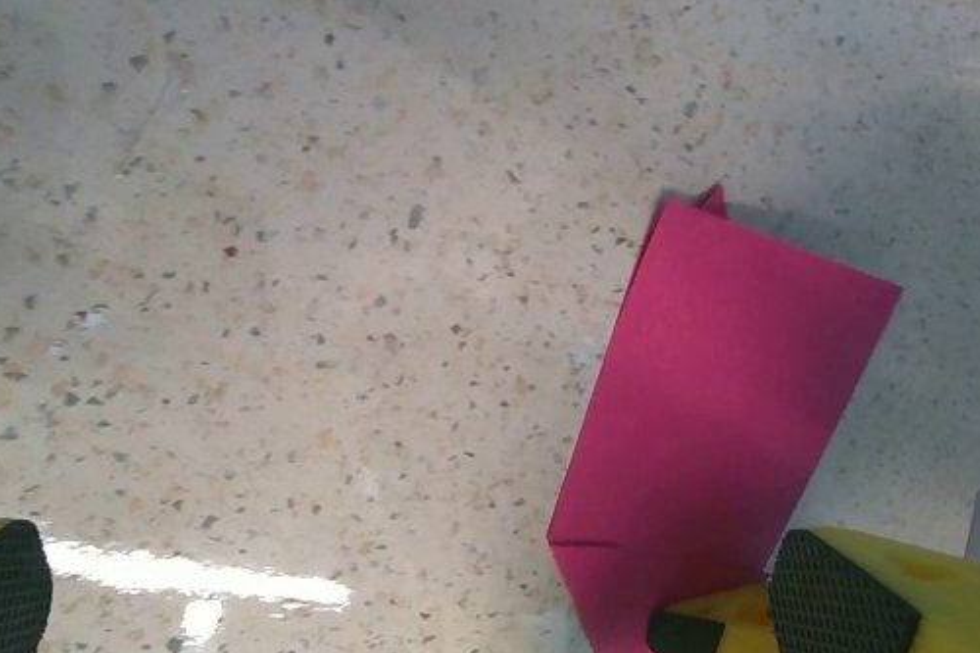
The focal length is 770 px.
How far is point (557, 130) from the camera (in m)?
0.180
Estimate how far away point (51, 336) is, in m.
0.137
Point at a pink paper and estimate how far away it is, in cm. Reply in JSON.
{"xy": [743, 338], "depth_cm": 22.9}
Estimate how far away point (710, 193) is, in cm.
21.0
